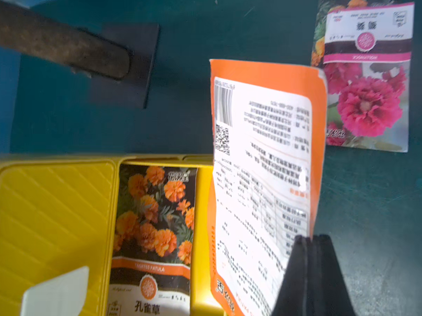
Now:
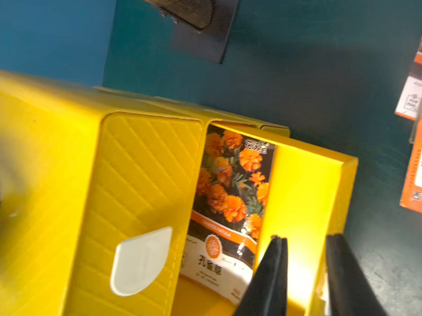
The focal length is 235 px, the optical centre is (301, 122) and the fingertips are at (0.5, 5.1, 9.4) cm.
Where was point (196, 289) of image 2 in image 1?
out of view
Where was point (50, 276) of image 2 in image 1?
out of view
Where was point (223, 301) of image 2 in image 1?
out of view
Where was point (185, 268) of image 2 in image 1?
out of view
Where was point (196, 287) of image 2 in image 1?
out of view
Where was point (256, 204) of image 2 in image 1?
[186, 231]
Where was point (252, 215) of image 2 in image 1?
[183, 242]
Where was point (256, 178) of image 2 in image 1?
[182, 206]
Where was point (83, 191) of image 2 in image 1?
out of view
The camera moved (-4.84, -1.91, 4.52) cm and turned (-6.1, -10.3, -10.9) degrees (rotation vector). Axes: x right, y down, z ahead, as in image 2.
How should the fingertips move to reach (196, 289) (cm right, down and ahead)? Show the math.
Match in image 1: out of view, so can't triangulate
Depth by eye ≈ 26.0 cm
Right of the camera ≈ -11.6 cm
Down from the camera ≈ 17.3 cm
From the fingertips = (right, down, depth) − fingertips = (-11.6, 17.3, 26.0) − (0.5, 5.1, 9.4) = (-12.1, 12.2, 16.6) cm
Between the fingers? no
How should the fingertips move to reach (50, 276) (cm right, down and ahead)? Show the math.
Match in image 1: out of view, so can't triangulate
Depth by eye ≈ 14.3 cm
Right of the camera ≈ -15.3 cm
Down from the camera ≈ 8.8 cm
From the fingertips = (right, down, depth) − fingertips = (-15.3, 8.8, 14.3) − (0.5, 5.1, 9.4) = (-15.8, 3.7, 4.9) cm
Between the fingers? no
